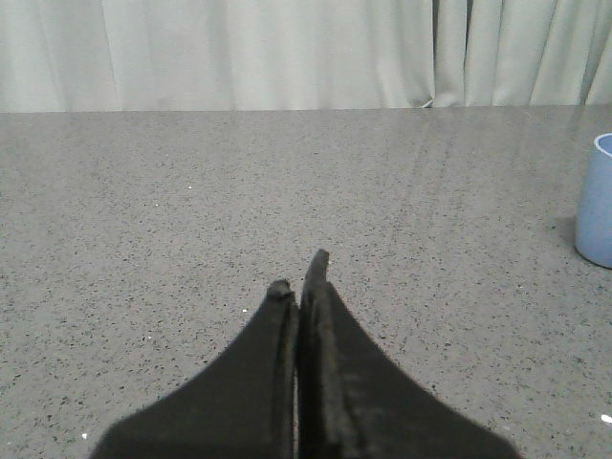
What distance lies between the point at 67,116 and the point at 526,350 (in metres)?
0.730

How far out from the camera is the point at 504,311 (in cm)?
37.5

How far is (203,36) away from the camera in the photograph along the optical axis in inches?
28.81

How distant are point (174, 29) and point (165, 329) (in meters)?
0.523

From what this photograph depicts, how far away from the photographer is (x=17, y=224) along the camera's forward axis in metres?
0.480

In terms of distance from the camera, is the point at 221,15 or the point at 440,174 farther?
the point at 221,15

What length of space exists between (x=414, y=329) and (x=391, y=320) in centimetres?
1.8

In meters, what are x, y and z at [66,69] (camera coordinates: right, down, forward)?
(-0.375, -0.217, 0.738)

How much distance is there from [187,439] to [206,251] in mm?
396

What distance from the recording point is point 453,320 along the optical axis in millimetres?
365

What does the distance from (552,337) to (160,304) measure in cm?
30.2

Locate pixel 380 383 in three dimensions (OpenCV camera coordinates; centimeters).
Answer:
(1.1, 2.7, 7.4)

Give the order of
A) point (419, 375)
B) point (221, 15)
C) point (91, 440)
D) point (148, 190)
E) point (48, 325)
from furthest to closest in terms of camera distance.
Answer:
point (221, 15) > point (148, 190) > point (48, 325) > point (419, 375) > point (91, 440)

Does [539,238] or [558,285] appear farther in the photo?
[539,238]

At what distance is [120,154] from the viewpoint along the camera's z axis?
633 millimetres

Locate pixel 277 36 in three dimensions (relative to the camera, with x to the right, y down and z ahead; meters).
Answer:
(-0.046, -0.274, 0.751)

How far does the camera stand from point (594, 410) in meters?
0.297

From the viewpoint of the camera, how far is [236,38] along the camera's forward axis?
2.446 ft

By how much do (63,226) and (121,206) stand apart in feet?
0.200

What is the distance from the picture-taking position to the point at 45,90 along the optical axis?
2.474ft

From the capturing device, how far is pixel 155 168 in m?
0.597

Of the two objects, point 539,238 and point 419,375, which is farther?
point 539,238

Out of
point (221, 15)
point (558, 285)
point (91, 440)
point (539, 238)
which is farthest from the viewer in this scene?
point (221, 15)
